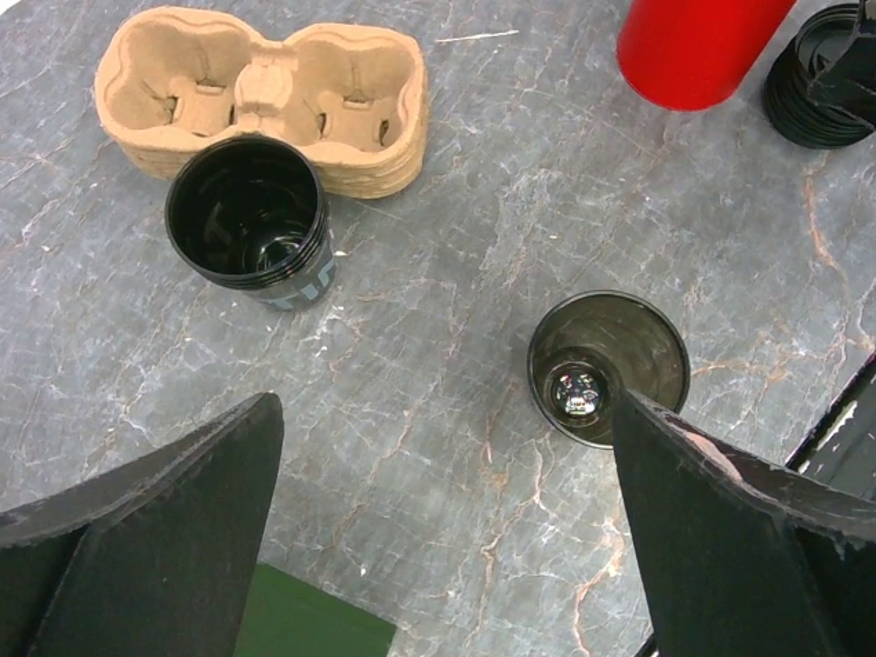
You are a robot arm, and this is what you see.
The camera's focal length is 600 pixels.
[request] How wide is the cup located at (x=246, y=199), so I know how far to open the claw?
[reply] 3.6 inches
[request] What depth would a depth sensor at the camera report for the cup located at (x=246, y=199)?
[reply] 15.1 inches
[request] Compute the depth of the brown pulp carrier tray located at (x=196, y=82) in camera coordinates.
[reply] 17.1 inches
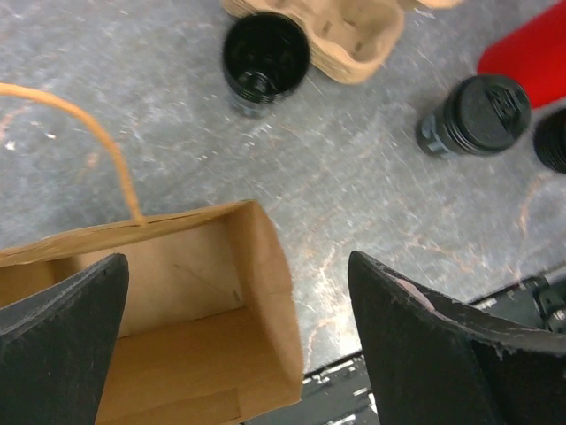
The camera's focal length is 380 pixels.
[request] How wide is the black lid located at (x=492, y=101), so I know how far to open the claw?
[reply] 3.2 inches
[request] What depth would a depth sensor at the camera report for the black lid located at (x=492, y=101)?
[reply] 15.8 inches
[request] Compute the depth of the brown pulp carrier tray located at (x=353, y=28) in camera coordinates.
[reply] 18.2 inches
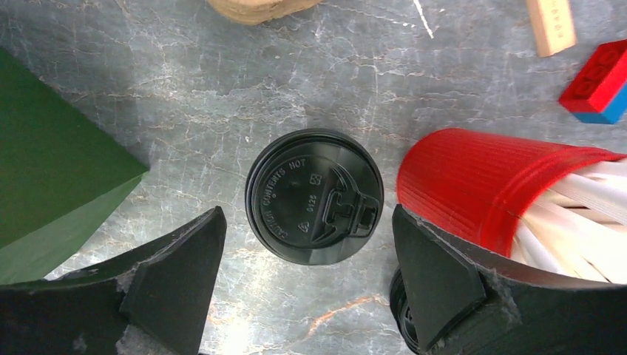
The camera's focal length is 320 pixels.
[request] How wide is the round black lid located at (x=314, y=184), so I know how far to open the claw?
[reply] 3.3 inches
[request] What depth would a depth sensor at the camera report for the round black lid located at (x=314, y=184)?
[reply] 7.6 inches
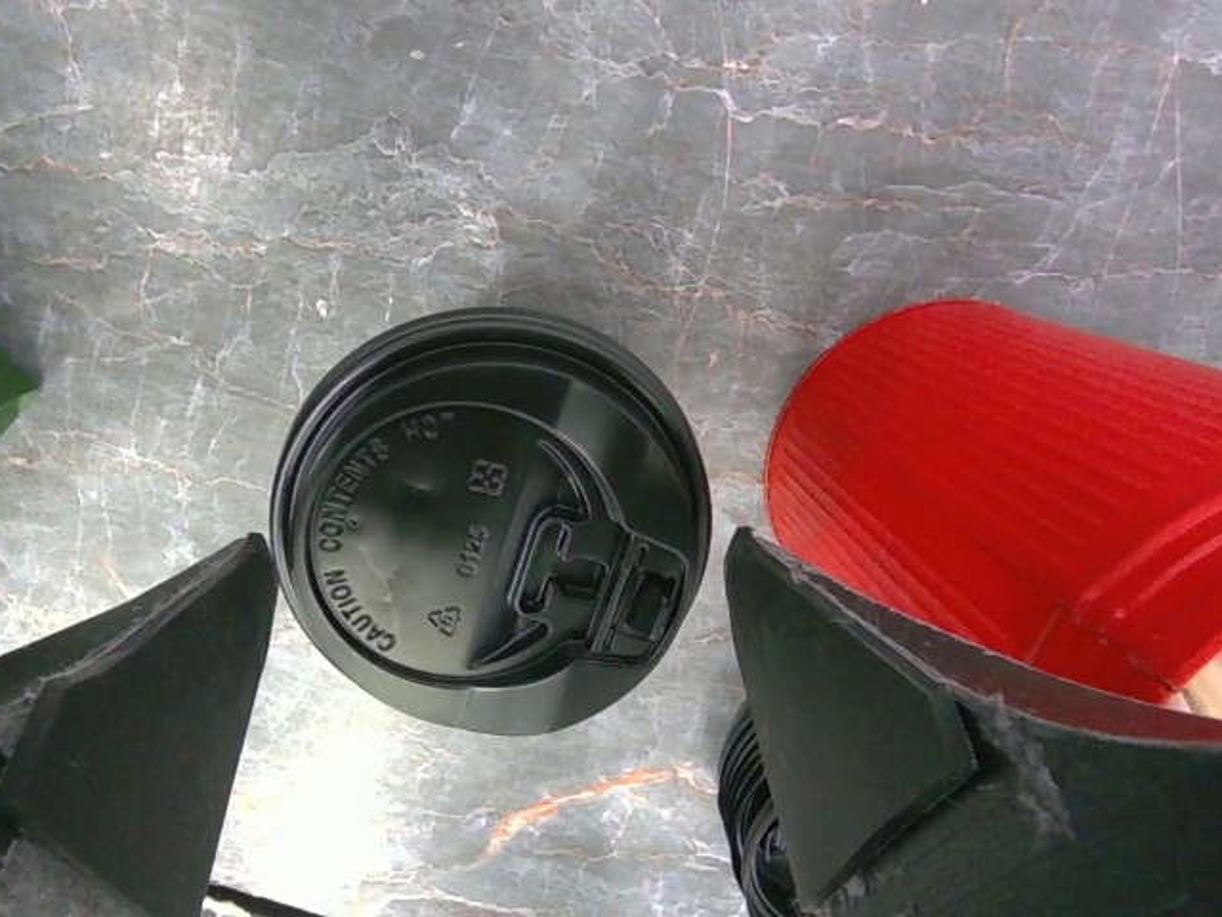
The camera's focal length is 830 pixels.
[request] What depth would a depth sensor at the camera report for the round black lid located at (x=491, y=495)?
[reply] 6.1 inches
